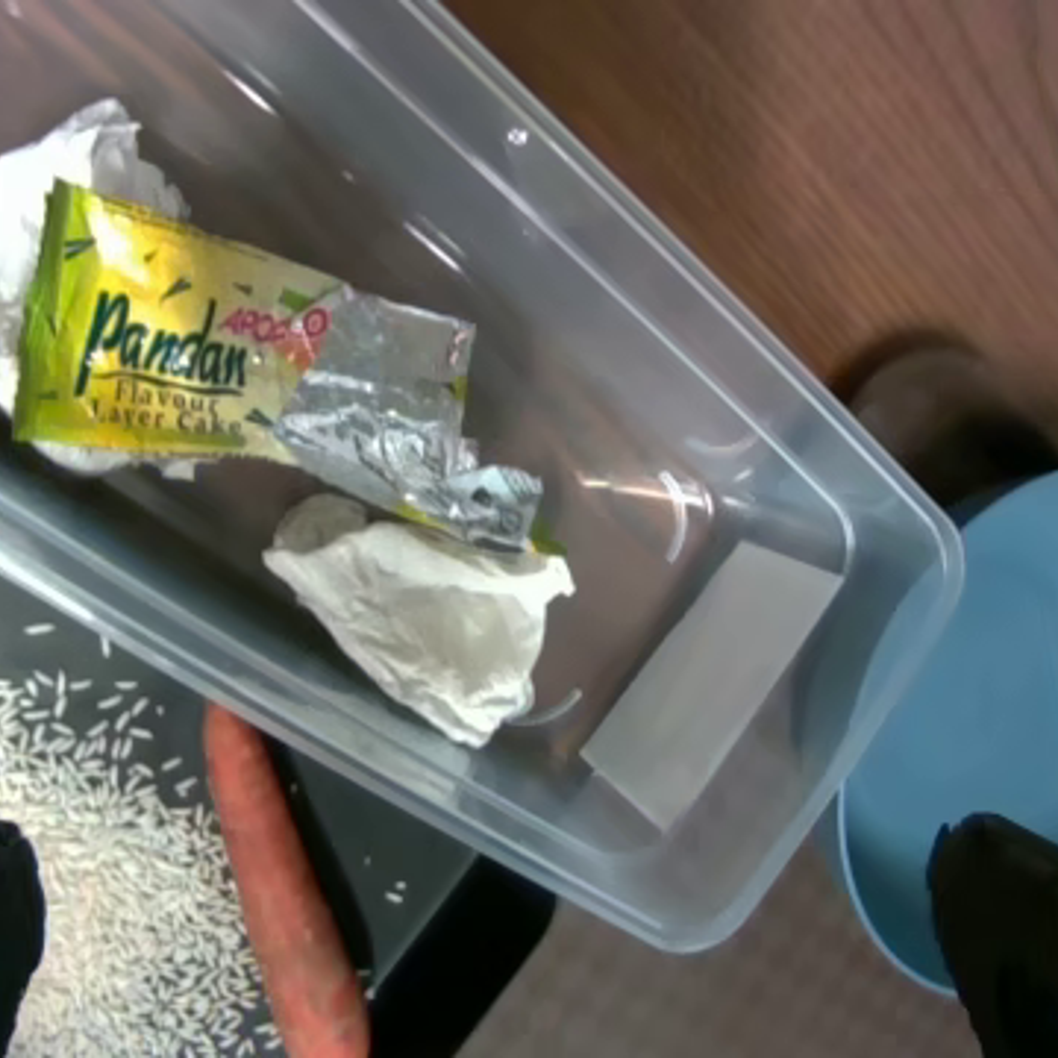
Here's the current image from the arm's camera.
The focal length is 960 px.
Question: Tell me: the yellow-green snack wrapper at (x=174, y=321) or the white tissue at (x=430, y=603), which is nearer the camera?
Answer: the yellow-green snack wrapper

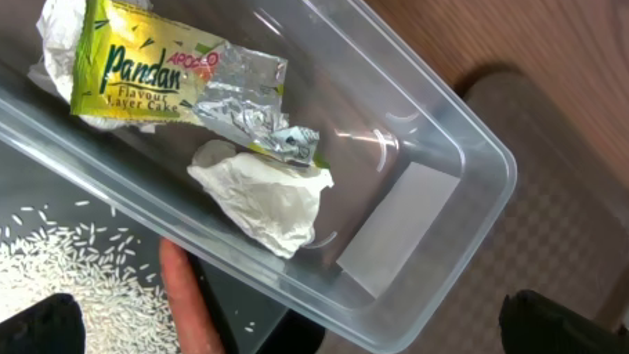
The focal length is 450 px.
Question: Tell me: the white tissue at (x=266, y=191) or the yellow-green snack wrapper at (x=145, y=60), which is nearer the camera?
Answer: the yellow-green snack wrapper

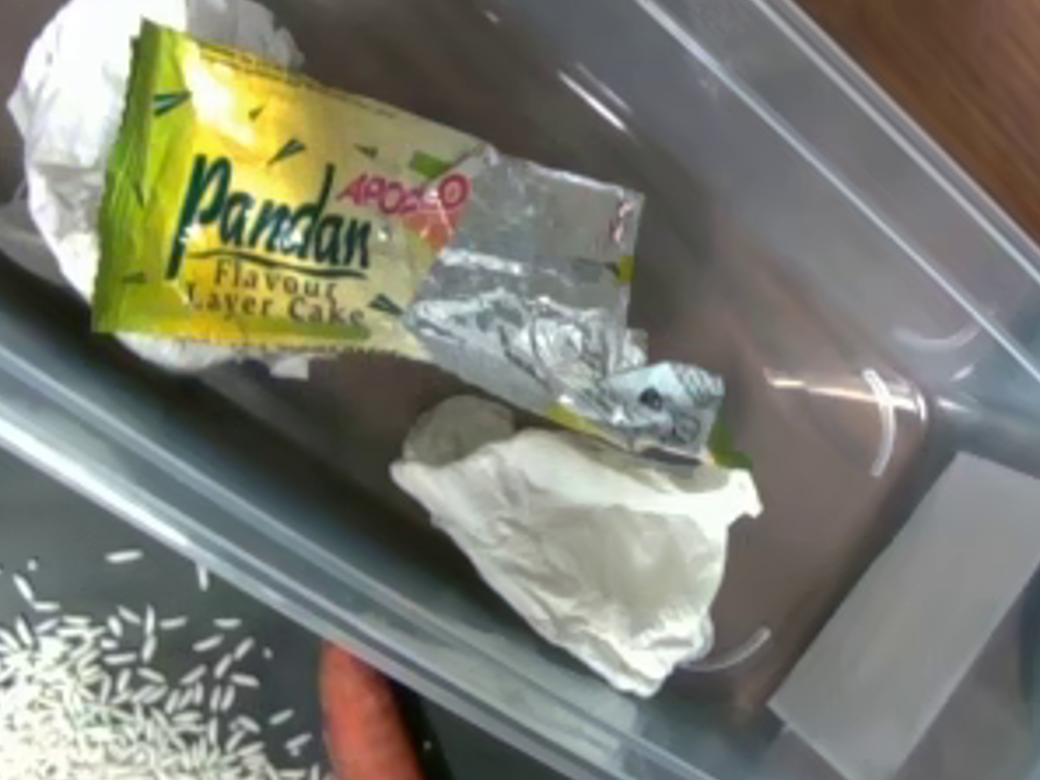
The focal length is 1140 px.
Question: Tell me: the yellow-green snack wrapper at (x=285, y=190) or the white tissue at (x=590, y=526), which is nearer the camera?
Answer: the yellow-green snack wrapper

